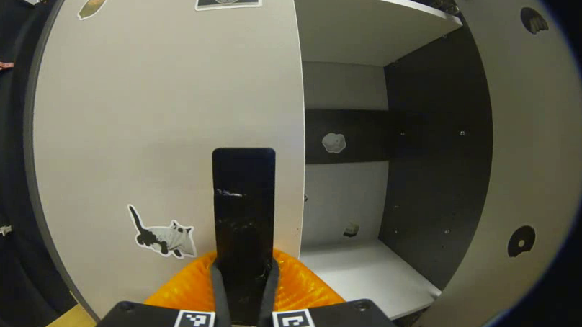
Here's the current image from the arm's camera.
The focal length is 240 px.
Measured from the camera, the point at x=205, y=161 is 14.1 cm away.
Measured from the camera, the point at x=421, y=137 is 36.5 cm away.
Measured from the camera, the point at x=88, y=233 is 13.7 cm away.
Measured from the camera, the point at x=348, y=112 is 45.3 cm away.
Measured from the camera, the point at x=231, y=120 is 14.0 cm away.
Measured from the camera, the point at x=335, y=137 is 45.5 cm away.
